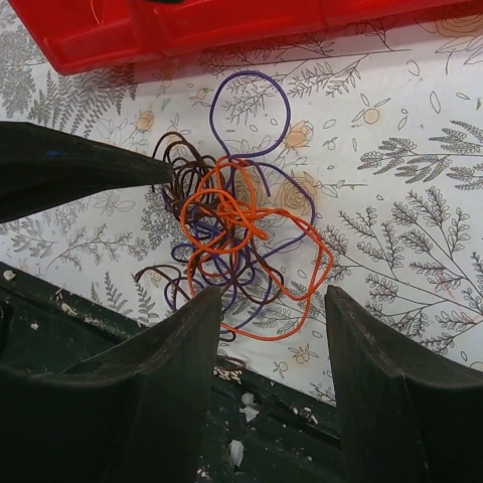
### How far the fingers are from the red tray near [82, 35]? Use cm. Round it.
about 27 cm

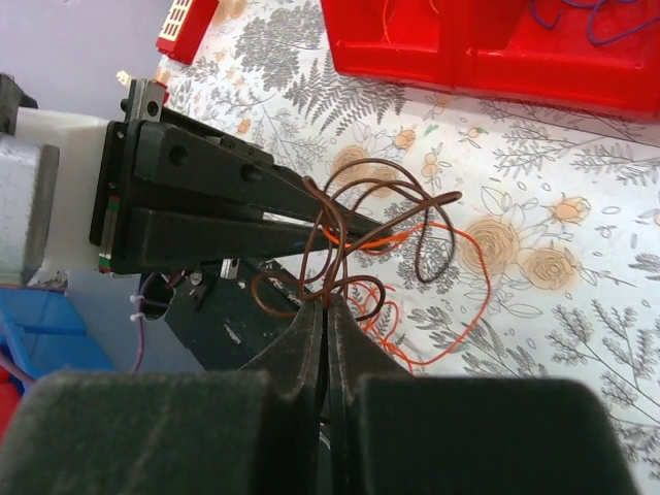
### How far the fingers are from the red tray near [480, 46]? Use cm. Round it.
about 22 cm

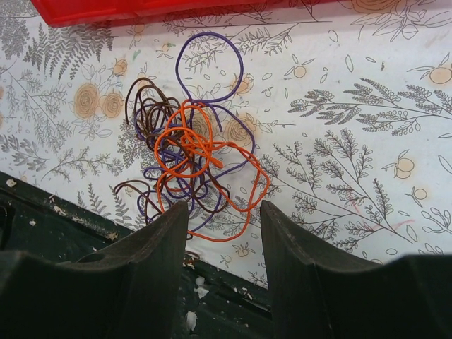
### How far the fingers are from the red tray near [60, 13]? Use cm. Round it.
about 27 cm

